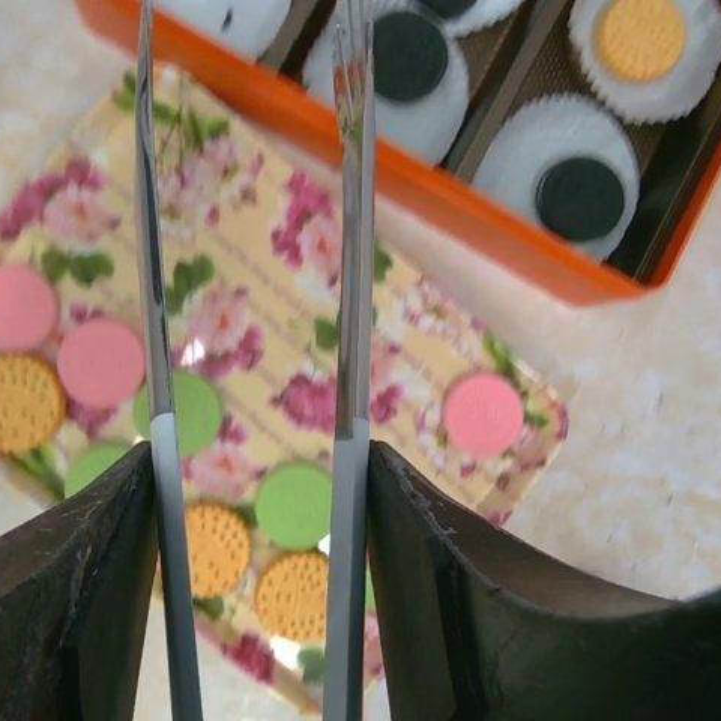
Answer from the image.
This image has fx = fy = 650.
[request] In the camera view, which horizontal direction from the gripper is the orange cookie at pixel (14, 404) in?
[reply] Left
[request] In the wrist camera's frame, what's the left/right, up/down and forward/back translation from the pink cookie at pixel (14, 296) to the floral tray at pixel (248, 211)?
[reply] 0.12 m right / 0.05 m up / 0.02 m forward
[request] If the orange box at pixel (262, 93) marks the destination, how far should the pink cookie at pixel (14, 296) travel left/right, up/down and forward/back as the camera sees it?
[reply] 0.12 m right / 0.09 m up / 0.03 m back
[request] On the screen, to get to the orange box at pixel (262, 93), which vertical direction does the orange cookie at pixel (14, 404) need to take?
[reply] Up
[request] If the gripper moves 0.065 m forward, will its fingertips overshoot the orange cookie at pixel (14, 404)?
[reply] Nope
